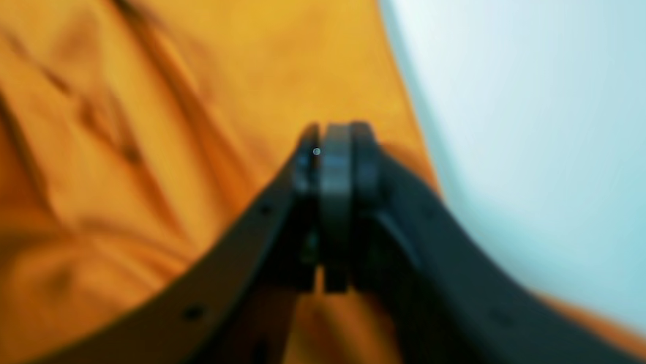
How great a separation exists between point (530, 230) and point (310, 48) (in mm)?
100

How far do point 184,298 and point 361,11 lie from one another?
0.117 metres

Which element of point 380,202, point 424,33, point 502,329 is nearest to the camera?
point 502,329

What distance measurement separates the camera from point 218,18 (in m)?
0.168

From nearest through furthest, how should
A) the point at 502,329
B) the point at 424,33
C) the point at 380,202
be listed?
the point at 502,329 → the point at 380,202 → the point at 424,33

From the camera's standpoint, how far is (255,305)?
6.9 centimetres

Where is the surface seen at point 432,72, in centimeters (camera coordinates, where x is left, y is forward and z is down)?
(-3.7, 13.2, -3.7)

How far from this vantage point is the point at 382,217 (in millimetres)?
86

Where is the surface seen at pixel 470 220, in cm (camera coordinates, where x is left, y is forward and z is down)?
(-4.8, 12.8, 1.2)

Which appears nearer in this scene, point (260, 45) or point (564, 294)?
point (564, 294)

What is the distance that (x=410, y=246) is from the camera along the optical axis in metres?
0.075

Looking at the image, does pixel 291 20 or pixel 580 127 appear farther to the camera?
pixel 291 20

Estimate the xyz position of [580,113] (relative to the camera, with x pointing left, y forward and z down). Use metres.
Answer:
(-0.075, 0.112, -0.020)

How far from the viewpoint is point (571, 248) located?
0.114m

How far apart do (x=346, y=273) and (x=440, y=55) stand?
0.079 meters

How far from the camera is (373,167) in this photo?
0.302ft

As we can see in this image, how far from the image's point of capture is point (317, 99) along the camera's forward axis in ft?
0.496

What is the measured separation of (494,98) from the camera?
0.123 m

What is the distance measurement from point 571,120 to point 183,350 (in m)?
0.116

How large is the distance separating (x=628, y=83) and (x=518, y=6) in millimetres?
38

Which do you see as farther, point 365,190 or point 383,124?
point 383,124

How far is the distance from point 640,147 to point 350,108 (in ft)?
0.292

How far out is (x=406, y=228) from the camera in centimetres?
7.8
